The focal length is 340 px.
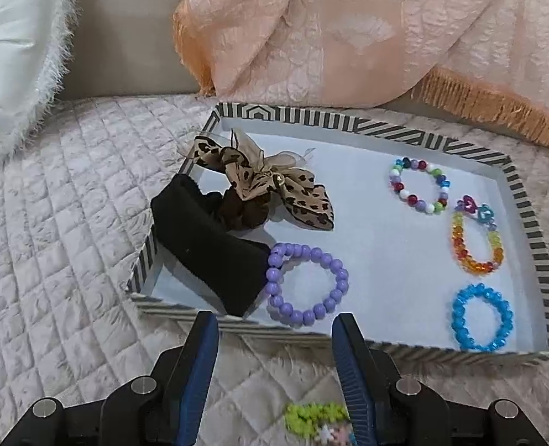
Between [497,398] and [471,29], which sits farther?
[471,29]

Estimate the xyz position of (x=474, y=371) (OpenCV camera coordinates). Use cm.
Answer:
(15.0, 10.9, 20.6)

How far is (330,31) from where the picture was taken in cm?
35.0

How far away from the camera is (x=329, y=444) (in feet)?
0.59

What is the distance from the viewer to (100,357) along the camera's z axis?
212 millimetres

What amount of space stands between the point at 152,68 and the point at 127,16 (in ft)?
0.29

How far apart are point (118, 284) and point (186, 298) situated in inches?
2.42

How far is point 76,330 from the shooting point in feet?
0.74

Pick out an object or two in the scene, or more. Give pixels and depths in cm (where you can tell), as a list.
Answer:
- green bead bracelet [314,415]
- quilt [1,268]: 25.5 cm

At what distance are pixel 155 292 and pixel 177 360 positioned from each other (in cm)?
17.1

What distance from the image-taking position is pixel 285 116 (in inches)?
13.55

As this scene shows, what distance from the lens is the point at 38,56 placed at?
304mm

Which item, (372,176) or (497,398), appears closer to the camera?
(497,398)

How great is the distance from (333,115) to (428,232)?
0.15 m

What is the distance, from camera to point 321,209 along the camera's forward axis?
0.934 ft

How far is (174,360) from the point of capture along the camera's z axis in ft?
0.29

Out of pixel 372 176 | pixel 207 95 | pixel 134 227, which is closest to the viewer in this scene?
pixel 134 227

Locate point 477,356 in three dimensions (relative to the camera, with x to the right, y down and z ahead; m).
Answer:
(0.138, 0.088, 0.188)
